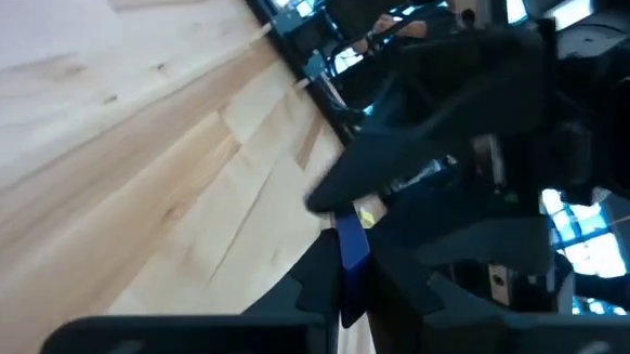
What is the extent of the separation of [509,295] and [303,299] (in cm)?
15.2

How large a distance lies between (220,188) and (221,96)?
0.121m

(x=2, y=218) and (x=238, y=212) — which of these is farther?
(x=238, y=212)

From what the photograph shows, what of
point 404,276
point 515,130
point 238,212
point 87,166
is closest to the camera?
point 404,276

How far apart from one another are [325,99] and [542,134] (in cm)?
52.5

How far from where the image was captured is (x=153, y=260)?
0.217 m

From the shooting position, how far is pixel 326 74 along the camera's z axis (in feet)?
2.202

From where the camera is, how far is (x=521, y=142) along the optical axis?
0.139 meters

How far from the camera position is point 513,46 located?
0.107 meters

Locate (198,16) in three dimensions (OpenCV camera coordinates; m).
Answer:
(-0.136, -0.187, 0.412)

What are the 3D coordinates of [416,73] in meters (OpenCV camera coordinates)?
(0.039, -0.040, 0.136)

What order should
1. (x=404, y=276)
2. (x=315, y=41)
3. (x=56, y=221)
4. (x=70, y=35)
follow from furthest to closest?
1. (x=315, y=41)
2. (x=70, y=35)
3. (x=56, y=221)
4. (x=404, y=276)

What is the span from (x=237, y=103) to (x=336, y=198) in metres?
0.320

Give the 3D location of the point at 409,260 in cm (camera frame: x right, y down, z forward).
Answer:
(2.2, 1.9, 8.1)

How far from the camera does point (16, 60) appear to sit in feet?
0.663

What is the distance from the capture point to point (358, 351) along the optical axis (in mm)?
374

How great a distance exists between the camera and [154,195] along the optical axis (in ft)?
0.791

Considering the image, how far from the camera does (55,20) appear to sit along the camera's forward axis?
0.782 ft

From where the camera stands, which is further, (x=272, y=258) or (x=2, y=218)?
(x=272, y=258)

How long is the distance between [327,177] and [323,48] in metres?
0.541

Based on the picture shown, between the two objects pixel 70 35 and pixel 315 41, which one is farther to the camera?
pixel 315 41

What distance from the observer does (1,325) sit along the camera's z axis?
14.4 centimetres

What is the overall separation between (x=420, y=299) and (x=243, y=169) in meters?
0.300
